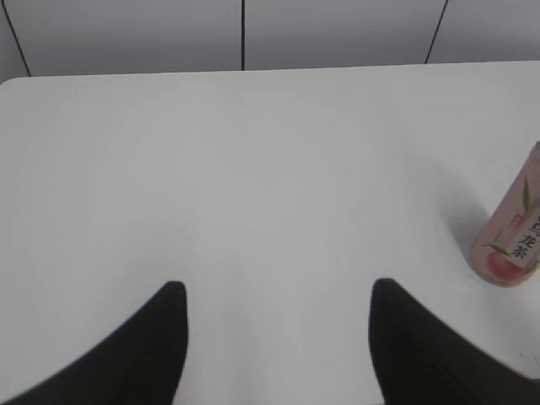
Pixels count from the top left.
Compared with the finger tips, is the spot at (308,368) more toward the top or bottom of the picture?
Bottom.
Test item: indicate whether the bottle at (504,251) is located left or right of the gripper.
Right.
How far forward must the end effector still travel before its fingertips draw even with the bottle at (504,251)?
0.267 m.
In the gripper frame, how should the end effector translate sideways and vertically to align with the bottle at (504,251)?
0.228 m right; 0.130 m down.
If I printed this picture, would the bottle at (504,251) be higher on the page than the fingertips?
Yes.
